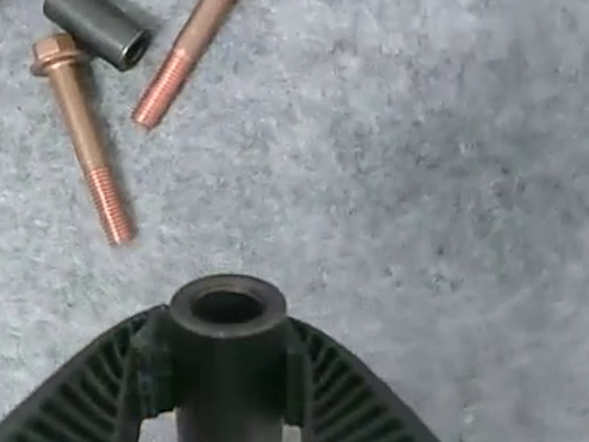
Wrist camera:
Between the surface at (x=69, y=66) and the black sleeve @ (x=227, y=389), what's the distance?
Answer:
165 mm
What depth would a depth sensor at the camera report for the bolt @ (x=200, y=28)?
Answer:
248 mm
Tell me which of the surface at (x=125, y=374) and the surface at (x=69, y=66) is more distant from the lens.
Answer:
the surface at (x=69, y=66)
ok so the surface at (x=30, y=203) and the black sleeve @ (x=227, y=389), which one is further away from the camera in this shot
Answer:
the surface at (x=30, y=203)
